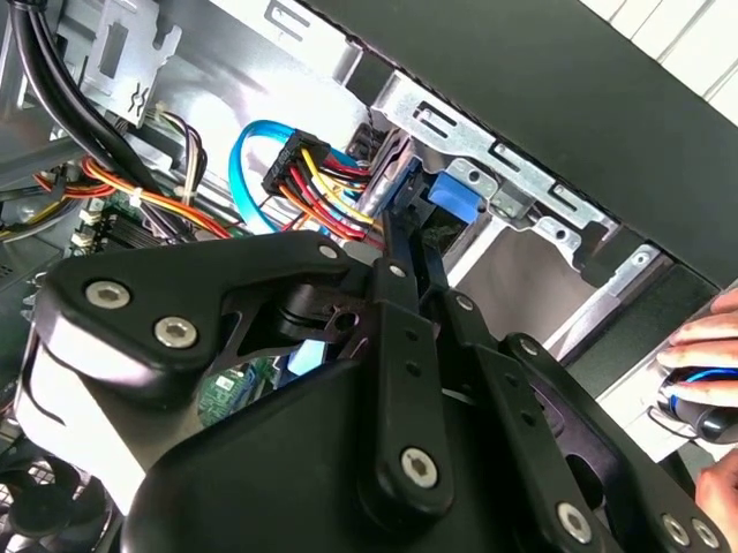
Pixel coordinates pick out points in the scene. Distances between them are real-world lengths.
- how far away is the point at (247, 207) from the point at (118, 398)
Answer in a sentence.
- The segment joining the point at (118, 398) and the point at (247, 207) has a length of 3.7 inches.
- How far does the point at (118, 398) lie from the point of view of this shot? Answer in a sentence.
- The estimated depth of the point at (118, 398) from the camera is 2.6 inches.
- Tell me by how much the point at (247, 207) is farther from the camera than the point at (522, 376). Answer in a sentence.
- The extra depth of the point at (247, 207) over the point at (522, 376) is 2.1 inches.
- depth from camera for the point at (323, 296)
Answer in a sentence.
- Measured from the camera, the point at (323, 296) is 4.2 inches away.
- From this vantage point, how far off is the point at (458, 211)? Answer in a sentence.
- From the viewpoint of this photo, the point at (458, 211) is 5.9 inches away.
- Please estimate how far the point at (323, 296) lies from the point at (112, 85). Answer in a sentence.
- A straight line from the point at (323, 296) to the point at (112, 85) would be 8.0 inches long.
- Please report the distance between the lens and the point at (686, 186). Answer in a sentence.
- The point at (686, 186) appears at a camera distance of 5.0 inches.
